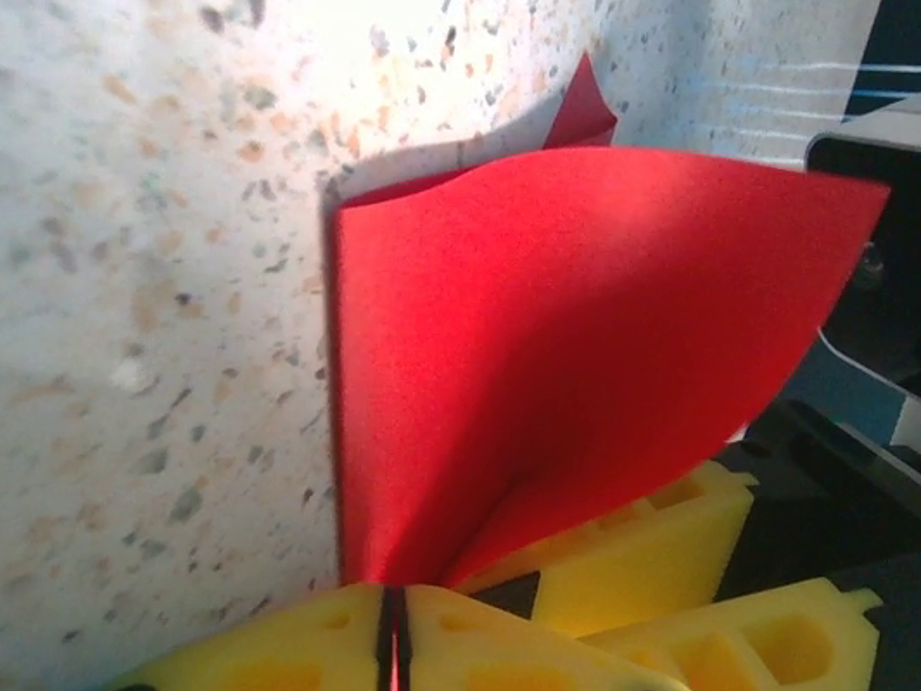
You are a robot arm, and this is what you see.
> Relative to the gripper, where exactly is the bright red creased paper sheet seen at <564, 320>: left/right, above/below, ahead/behind in centimeters? Just the number. Positive means right and up and forward.
2.5, 3.4, 2.5
